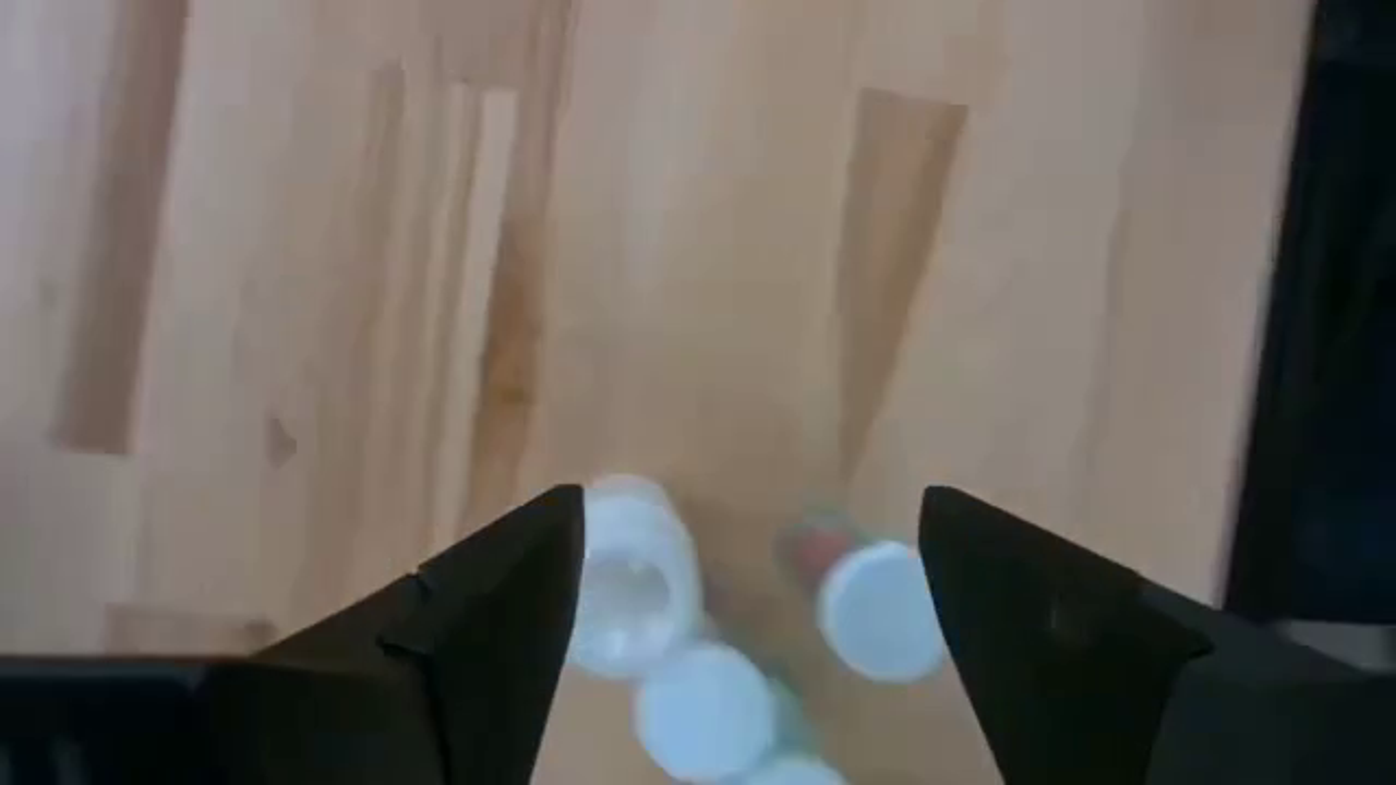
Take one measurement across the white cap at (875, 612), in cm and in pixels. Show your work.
True span ~ 3.1 cm
Edges: (857, 551), (895, 680)
Span in the image = sqrt((895 - 857)**2 + (680 - 551)**2) = 134 px
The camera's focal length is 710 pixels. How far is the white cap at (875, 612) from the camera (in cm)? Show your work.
Depth = focal length * true span / span in the image = 710 * 3.1 / 134 = 16.4 cm
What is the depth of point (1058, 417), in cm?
22.6
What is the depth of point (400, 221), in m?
0.203
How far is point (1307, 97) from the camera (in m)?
0.231
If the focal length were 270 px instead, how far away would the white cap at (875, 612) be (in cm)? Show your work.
Depth = focal length * true span / span in the image = 270 * 3.1 / 134 = 6.2 cm
